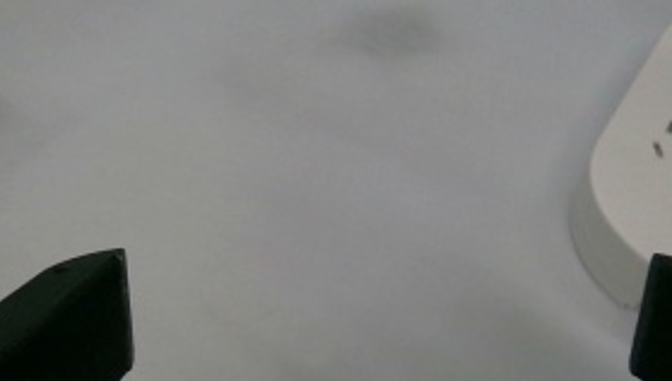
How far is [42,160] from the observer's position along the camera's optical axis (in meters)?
0.279

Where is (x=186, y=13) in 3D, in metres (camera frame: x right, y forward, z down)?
(-0.101, 0.361, -0.120)

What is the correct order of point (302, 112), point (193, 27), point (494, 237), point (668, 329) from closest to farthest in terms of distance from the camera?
point (668, 329) → point (494, 237) → point (302, 112) → point (193, 27)

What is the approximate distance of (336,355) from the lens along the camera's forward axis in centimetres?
18.9

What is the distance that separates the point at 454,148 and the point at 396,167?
30 millimetres

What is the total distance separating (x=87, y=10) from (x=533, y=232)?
340 millimetres

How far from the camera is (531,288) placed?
7.81 inches

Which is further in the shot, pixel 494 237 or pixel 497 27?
pixel 497 27

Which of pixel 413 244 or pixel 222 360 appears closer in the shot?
pixel 222 360

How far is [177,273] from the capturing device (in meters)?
0.221

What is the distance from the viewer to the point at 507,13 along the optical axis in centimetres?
31.9

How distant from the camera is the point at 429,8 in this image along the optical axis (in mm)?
332

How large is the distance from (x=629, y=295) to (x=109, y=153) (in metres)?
0.248

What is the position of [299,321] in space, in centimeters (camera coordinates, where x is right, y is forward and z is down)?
(-1.4, 20.0, 5.1)

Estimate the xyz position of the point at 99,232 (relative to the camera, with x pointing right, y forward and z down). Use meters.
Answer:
(-0.110, 0.241, 0.020)

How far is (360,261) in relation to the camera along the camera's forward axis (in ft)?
0.704

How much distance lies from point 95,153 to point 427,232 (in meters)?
0.180

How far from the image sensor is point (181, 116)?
0.949 feet

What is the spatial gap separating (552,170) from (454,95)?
6.7 cm

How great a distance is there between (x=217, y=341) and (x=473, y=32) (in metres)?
0.224

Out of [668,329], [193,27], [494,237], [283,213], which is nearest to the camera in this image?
[668,329]

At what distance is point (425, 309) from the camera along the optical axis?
19.7 cm

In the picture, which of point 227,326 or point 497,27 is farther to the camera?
point 497,27
